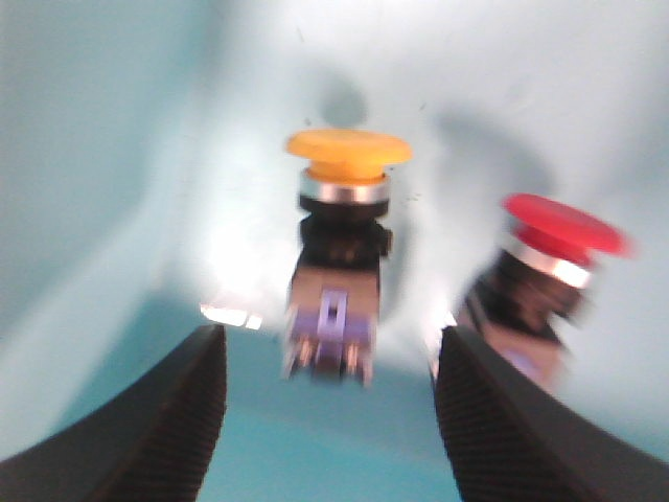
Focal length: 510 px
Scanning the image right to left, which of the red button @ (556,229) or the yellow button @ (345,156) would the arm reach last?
the yellow button
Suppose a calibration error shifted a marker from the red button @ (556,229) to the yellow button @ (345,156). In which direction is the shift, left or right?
left
